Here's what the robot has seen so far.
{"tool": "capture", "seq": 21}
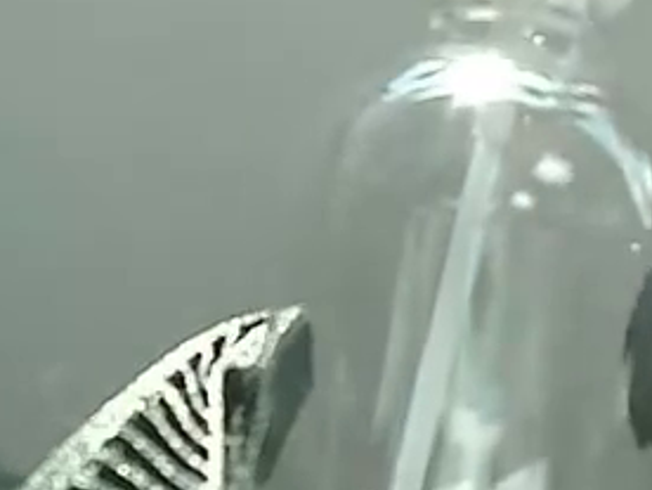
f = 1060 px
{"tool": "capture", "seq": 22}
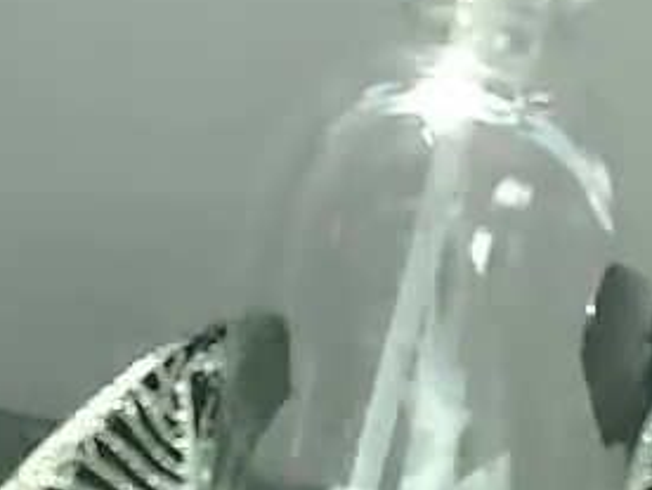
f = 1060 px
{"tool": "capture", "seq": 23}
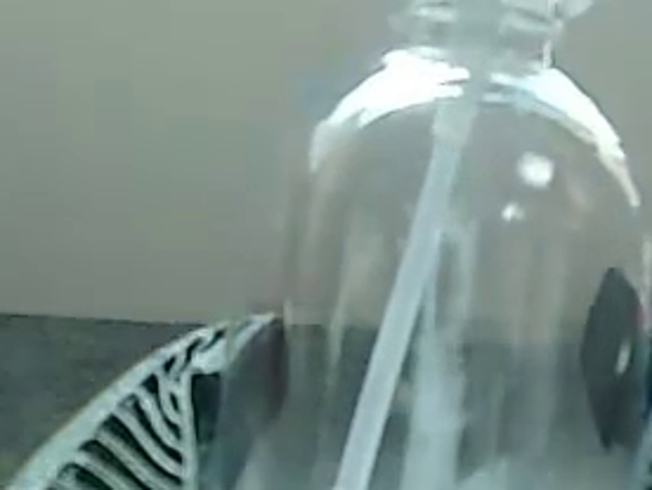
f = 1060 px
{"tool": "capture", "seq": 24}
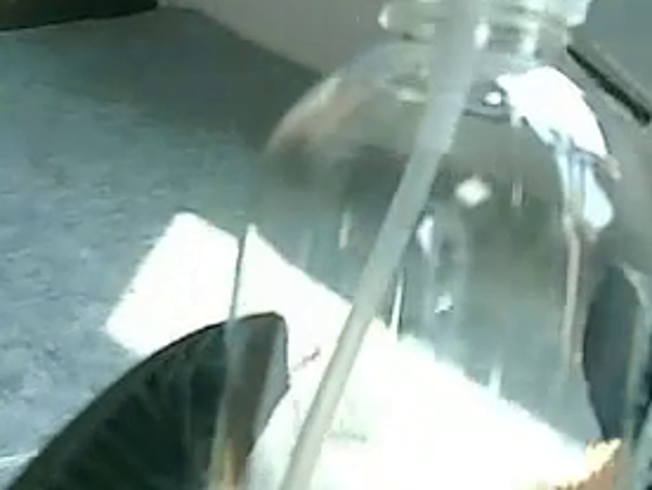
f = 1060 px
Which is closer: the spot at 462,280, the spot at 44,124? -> the spot at 462,280
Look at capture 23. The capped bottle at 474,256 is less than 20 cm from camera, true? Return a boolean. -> true
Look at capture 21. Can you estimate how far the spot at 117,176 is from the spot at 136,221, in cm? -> 1.3 cm
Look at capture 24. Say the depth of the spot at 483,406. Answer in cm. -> 10.2 cm
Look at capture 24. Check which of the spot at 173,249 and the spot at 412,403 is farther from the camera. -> the spot at 173,249
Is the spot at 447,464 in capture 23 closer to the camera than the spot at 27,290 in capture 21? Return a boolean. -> true
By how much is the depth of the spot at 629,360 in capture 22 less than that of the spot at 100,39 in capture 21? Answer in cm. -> 15.6 cm
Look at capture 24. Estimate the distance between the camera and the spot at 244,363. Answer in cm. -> 10.9 cm
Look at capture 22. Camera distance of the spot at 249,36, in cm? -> 24.8 cm
